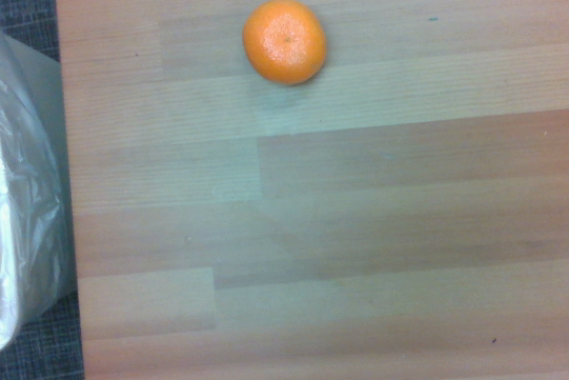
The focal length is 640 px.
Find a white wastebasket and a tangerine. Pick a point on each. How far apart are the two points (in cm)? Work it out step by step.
White wastebasket: pixel (1, 224), depth ≈ 41.2 cm
Tangerine: pixel (283, 41), depth ≈ 40.8 cm
Offset across the image ≈ 21.5 cm
Depth offset = 41.2 - 40.8 = 0.4 cm
Straight-line distance = √(offset across the image² + depth offset²) = √(21.5² + 0.4²) = 21.5 cm
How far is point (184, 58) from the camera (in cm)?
44.8
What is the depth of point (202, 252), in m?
0.441
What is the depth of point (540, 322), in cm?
43.1
